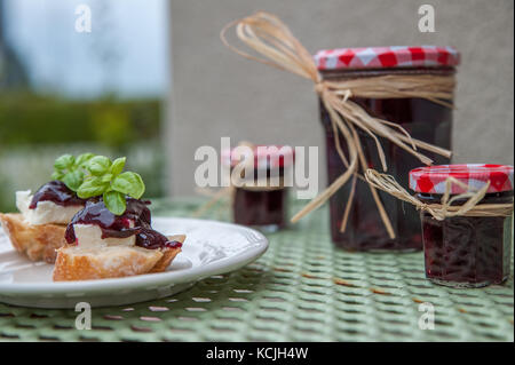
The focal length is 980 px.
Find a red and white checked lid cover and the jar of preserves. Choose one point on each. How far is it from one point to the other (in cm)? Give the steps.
Red and white checked lid cover: at (387, 57), depth: about 51.3 cm
Jar of preserves: at (397, 158), depth: about 52.2 cm
Difference across the image: about 5.3 cm
Depth difference = 52.2 - 51.3 = 0.9 cm
Straight-line distance = sqrt(difference across the image^2 + depth difference^2) = sqrt(5.3^2 + 0.9^2) = 5.4 cm
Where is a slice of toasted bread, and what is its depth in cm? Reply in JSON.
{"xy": [111, 261], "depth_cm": 44.3}
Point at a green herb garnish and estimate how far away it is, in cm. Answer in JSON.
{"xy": [100, 179], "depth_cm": 46.3}
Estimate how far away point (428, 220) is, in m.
0.460
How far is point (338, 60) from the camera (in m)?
0.524
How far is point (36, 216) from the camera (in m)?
0.513
